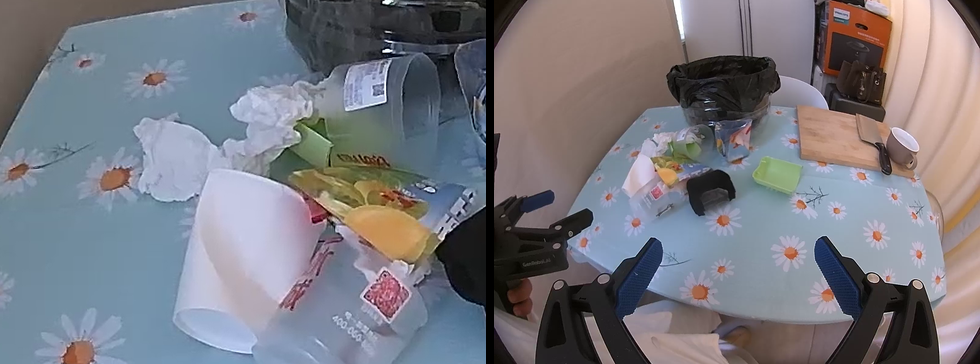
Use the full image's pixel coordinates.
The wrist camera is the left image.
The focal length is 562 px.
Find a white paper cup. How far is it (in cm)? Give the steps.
Pixel: (235, 250)
Edges: (212, 346), (272, 181)
Span in the image = sqrt((272 - 212)**2 + (346 - 181)**2) = 176 px
Real span ~ 10.1 cm
Depth = focal length * real span / span in the image = 562 * 10.1 / 176 = 32.3 cm
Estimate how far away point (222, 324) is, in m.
0.301
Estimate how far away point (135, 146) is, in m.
0.447
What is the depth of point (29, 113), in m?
0.496
